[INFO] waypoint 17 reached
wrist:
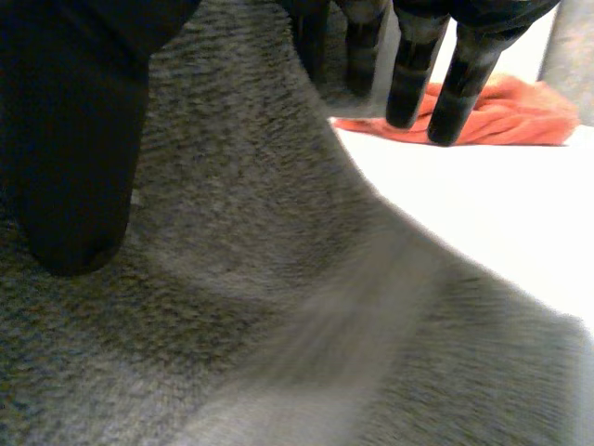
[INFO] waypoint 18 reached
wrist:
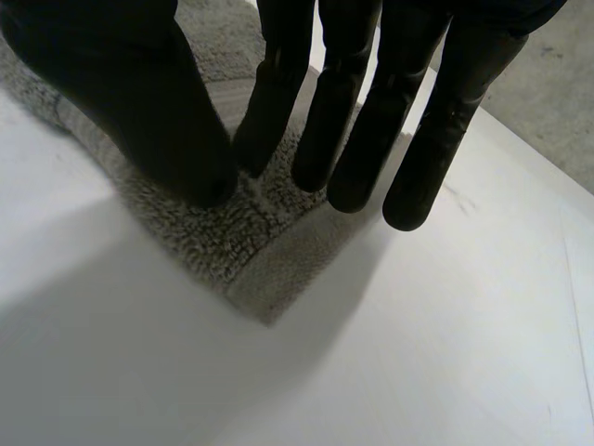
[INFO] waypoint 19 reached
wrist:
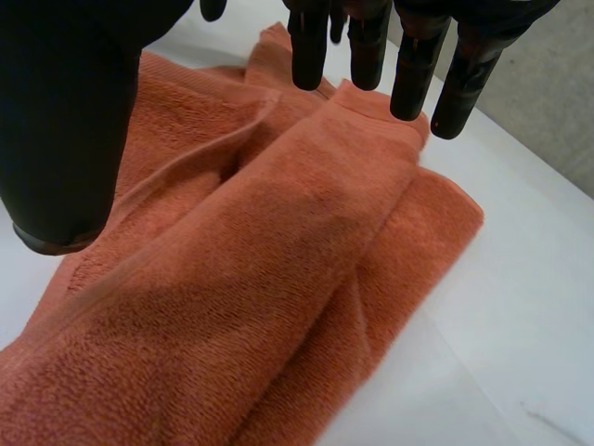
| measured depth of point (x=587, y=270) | 39cm |
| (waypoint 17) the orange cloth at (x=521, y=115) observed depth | 45cm |
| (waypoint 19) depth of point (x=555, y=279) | 35cm |
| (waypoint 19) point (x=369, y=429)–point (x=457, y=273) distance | 16cm |
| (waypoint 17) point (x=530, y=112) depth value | 48cm |
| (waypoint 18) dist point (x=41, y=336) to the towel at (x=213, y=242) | 6cm |
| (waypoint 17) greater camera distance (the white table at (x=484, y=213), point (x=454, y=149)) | Point (x=454, y=149) |
